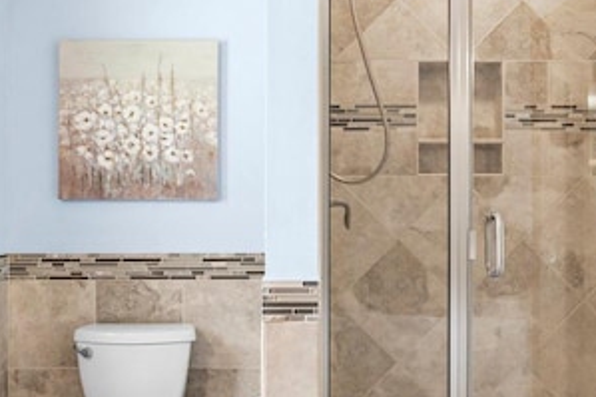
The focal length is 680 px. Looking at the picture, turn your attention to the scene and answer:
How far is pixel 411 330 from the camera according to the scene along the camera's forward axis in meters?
1.84

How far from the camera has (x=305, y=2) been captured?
1660mm

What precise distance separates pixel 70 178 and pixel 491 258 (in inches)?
62.3

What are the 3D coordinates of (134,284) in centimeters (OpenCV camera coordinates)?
(-62, 32, 256)

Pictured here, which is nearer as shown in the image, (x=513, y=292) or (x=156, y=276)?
(x=513, y=292)

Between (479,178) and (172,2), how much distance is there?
142 cm

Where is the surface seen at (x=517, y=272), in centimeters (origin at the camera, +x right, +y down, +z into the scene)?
(59, 20, 182)

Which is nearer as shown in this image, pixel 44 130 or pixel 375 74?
pixel 375 74

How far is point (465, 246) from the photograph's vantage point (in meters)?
1.81

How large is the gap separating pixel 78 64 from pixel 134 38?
0.23 meters

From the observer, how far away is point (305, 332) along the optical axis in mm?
1653

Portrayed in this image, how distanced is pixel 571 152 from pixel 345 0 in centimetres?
73

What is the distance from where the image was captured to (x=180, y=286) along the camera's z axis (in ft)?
8.41

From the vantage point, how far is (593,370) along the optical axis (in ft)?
6.10

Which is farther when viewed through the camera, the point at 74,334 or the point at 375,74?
the point at 74,334

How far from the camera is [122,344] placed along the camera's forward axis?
235 cm

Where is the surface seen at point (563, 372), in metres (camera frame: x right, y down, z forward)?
(0.73, 0.48, 1.85)

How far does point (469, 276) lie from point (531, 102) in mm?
492

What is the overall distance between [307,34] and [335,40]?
15 cm

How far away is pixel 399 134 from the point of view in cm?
182

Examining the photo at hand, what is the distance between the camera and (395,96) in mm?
1820
